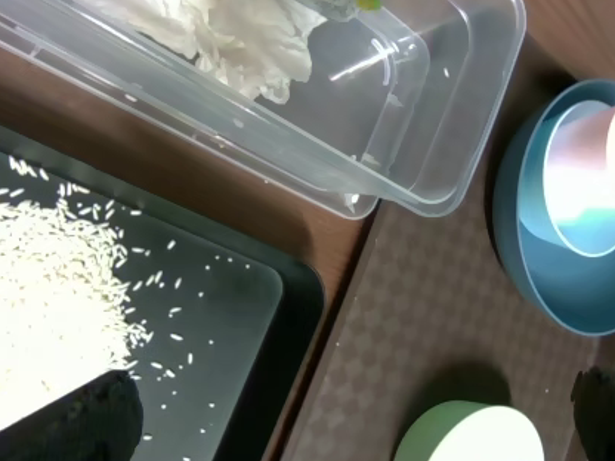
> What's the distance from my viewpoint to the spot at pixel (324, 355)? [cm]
approximately 31.8 cm
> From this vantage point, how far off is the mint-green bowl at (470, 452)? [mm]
approximately 366 mm
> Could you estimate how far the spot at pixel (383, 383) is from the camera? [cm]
approximately 33.7 cm
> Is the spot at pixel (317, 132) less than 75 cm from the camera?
yes
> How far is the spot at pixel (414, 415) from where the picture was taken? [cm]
approximately 34.9 cm
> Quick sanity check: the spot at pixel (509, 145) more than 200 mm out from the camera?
yes
